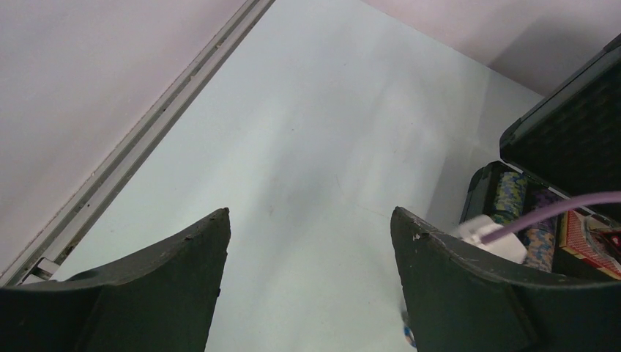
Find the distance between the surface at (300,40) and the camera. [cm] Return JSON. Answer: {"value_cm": 53.4}
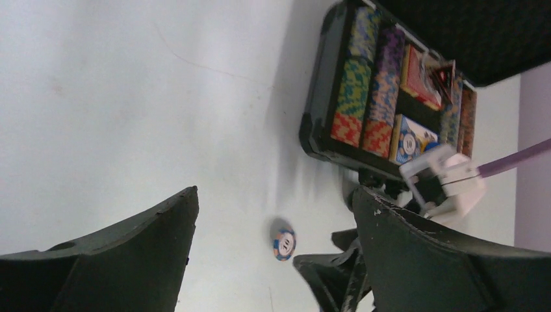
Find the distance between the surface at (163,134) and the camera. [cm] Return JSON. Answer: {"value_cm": 27.4}
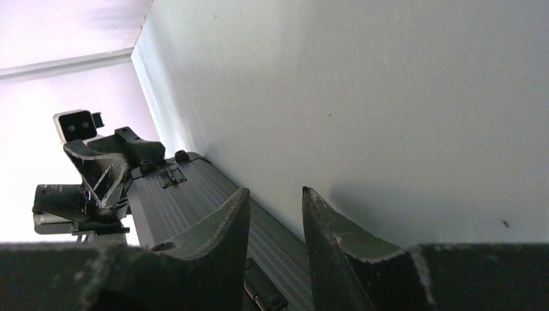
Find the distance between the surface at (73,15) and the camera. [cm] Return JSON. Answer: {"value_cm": 38.8}
